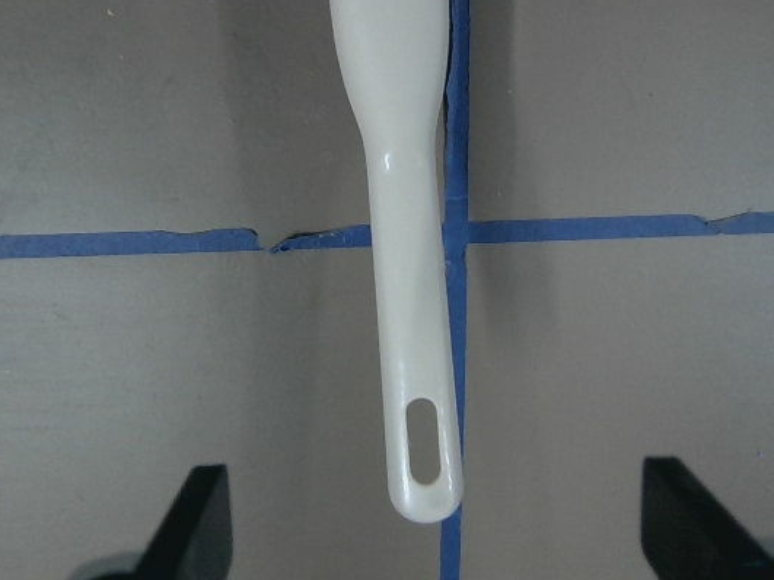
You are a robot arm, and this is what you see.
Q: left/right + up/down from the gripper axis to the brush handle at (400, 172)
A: 0.3 inches left, then 2.8 inches up
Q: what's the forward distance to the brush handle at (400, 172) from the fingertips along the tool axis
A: 2.4 inches
